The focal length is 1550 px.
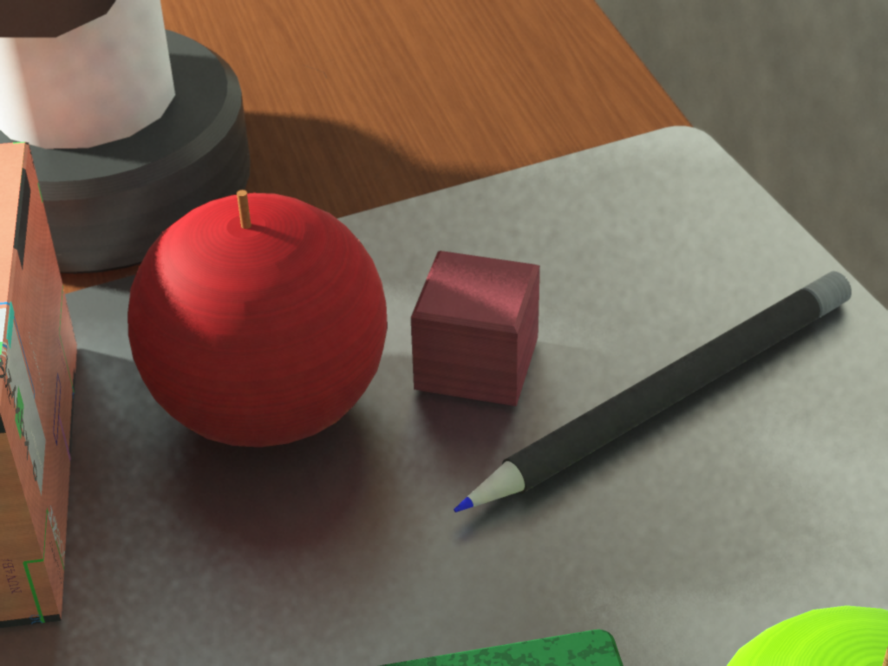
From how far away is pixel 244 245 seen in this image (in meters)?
0.39

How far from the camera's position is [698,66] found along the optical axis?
3.808 feet

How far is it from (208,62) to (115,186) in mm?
68

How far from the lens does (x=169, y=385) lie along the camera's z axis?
0.39m

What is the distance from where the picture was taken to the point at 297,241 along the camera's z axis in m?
0.39

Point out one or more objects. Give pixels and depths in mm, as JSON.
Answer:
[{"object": "cube", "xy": [475, 327], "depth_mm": 412}]

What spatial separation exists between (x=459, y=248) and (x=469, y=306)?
69 millimetres

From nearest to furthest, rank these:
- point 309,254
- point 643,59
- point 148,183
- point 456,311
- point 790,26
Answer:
point 309,254
point 456,311
point 148,183
point 790,26
point 643,59

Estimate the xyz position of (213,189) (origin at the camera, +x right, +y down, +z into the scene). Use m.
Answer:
(-0.072, -0.045, 0.482)

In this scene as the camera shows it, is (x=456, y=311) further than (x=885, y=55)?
No

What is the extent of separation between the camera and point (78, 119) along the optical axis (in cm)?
46.2

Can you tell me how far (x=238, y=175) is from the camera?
0.50m

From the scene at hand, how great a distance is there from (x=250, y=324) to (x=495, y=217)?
0.451 feet

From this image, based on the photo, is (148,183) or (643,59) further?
(643,59)

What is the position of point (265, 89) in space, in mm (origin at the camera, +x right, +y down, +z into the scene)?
(-64, -87, 556)

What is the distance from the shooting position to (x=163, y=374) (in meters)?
0.39

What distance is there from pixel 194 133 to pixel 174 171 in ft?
0.05

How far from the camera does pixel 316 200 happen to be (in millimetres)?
505
